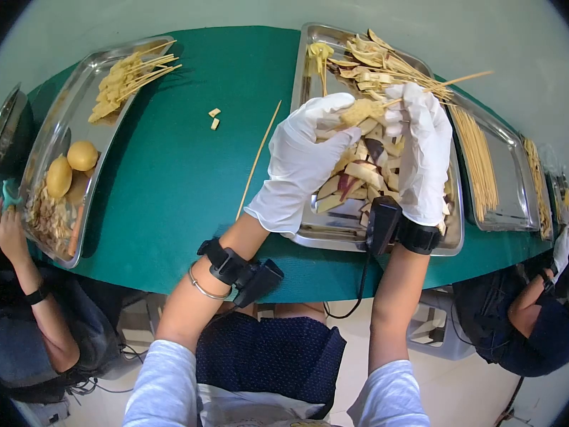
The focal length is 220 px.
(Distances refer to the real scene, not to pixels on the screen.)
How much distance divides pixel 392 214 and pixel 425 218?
0.040 meters

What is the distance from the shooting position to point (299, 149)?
0.204 metres

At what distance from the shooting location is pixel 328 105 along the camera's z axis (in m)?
0.194

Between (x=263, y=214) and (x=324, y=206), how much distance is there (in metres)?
0.124

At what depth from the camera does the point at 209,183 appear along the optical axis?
1.022 ft

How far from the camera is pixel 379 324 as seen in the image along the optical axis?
0.896ft

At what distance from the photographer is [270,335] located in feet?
1.400

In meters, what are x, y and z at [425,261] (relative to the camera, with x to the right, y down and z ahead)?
(0.185, 0.062, 0.239)

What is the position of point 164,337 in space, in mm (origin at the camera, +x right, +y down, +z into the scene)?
(-149, 152, 209)

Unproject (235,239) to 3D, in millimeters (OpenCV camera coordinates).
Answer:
(-52, 28, 232)

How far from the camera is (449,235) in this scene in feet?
1.077

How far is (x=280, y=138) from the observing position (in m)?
0.205

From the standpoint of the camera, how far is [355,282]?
0.313 m

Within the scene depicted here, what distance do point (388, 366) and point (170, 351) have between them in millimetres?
276

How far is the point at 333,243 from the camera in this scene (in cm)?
27.7

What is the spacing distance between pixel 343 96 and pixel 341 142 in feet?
0.164
